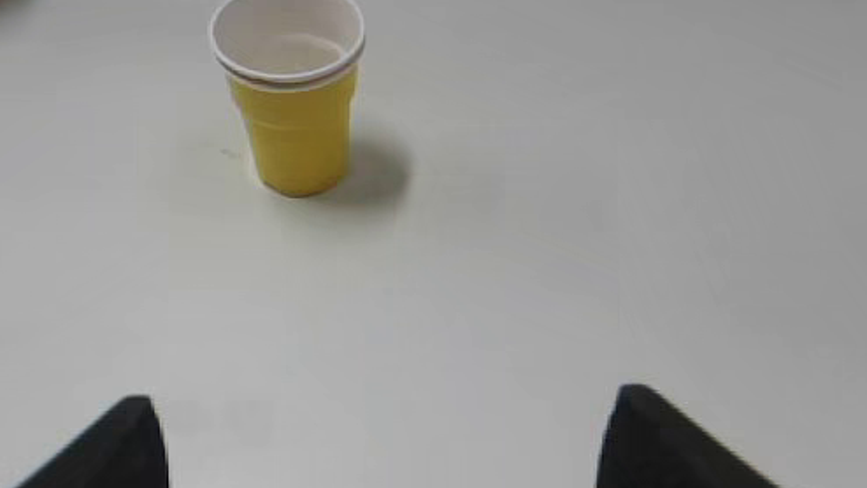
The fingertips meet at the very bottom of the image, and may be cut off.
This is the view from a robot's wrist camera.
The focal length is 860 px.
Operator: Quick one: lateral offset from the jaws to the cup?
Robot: left: 4.4cm
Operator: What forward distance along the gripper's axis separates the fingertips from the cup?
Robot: 32.9cm
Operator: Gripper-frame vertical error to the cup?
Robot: up: 0.8cm
